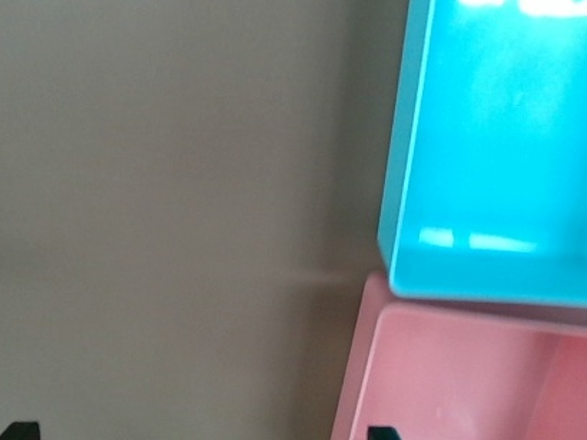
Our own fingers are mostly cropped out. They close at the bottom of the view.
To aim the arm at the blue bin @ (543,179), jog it twenty-six centimetres right and seven centimetres up.
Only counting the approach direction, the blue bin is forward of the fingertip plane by twenty-nine centimetres.
